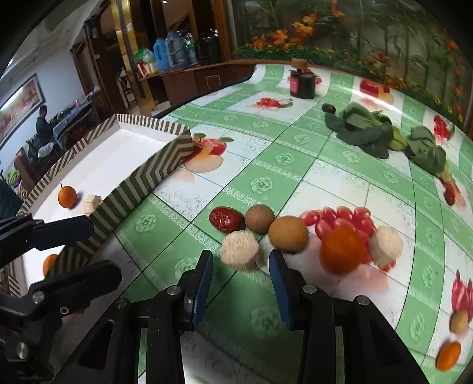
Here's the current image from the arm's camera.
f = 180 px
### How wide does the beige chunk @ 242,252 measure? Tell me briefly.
Close to 2.5 centimeters.

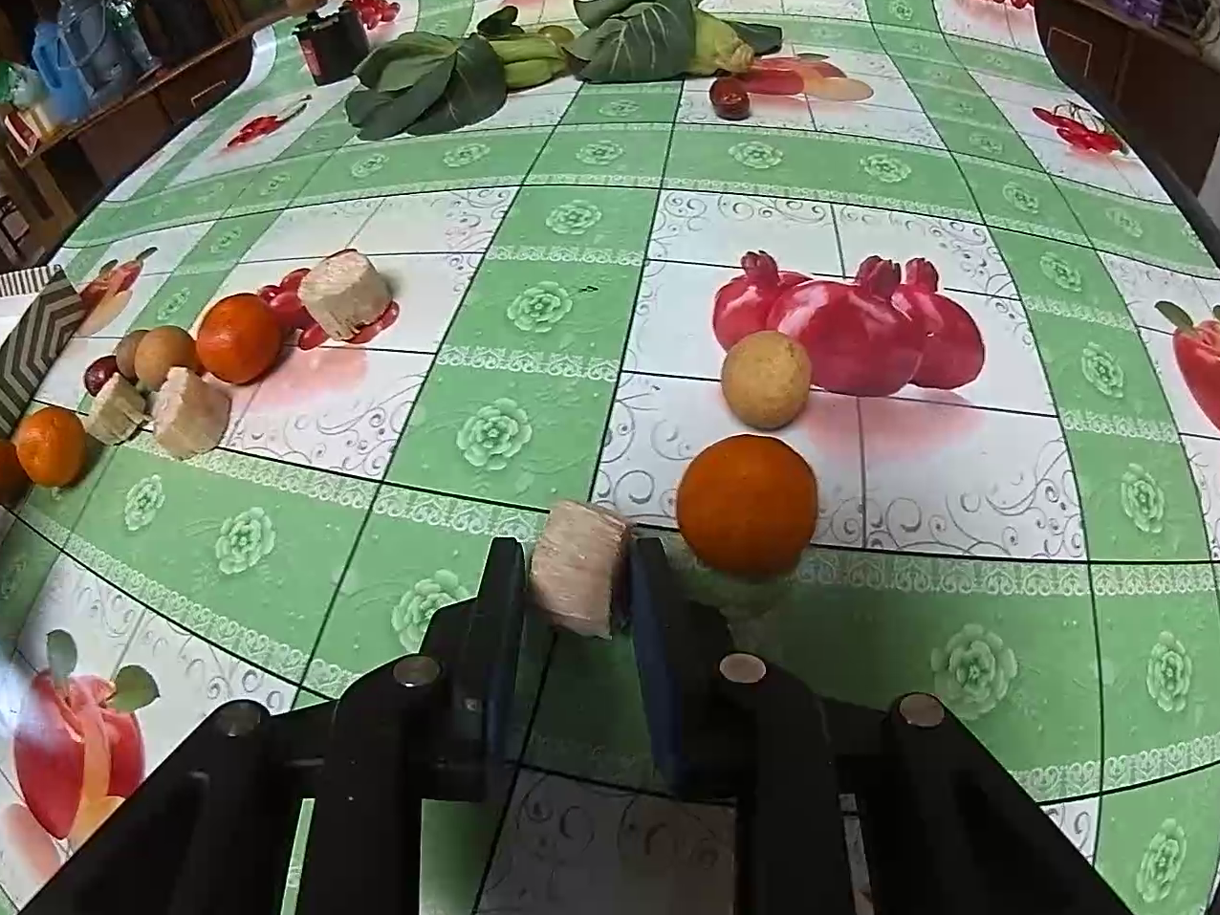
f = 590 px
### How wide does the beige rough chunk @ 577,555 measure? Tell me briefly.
Close to 1.7 centimeters.

